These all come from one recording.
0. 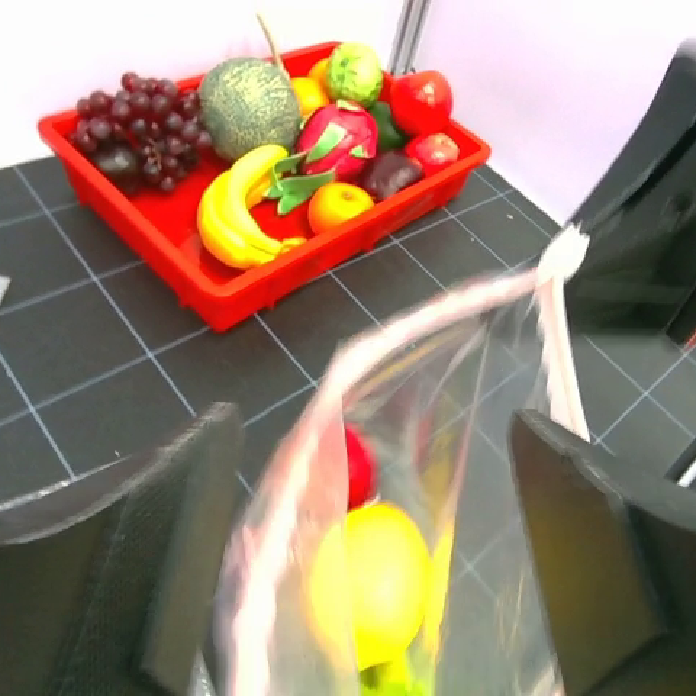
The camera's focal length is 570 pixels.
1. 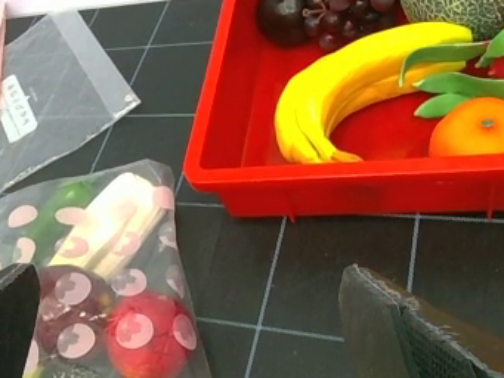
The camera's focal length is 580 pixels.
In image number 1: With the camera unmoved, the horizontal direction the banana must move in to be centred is left.
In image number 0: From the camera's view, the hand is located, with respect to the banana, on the right.
